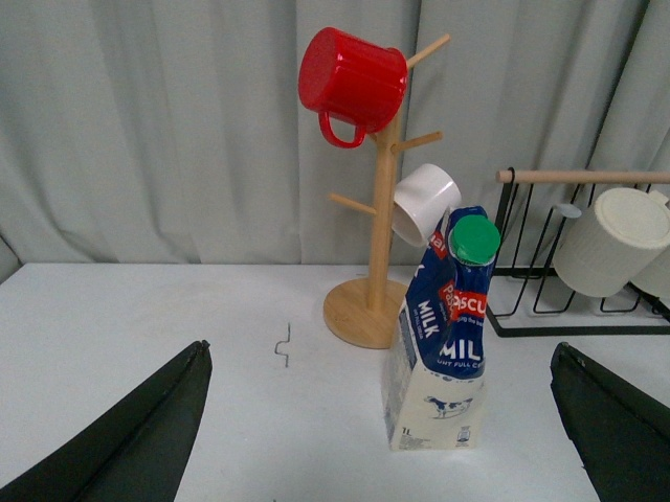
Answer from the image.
Prompt: If I'm looking through this camera, how far away is the spot at column 327, row 396? Report lengths in centimeters. Digits only.
Response: 40.8

Prompt: If I'm looking through this camera, how far away is the spot at column 385, row 43? Report lengths in centimeters. Digits only.
Response: 42.6

Prompt: If I'm looking through this camera, how far away is the spot at column 448, row 201? Report lengths in centimeters. Digits only.
Response: 44.8

Prompt: If I'm looking through this camera, how far away is the spot at column 509, row 76? Report lengths in centimeters. Digits only.
Response: 45.8

Prompt: If I'm looking through this camera, how far away is the spot at column 10, row 345? Report lengths in centimeters. Digits only.
Response: 46.2

Prompt: If I'm looking through this camera, how far away is the spot at column 101, row 151? Report lengths in centimeters. Digits only.
Response: 48.0

Prompt: From where this photo was taken, how far away is the spot at column 310, row 462? Report lengths in centimeters. Digits only.
Response: 34.8

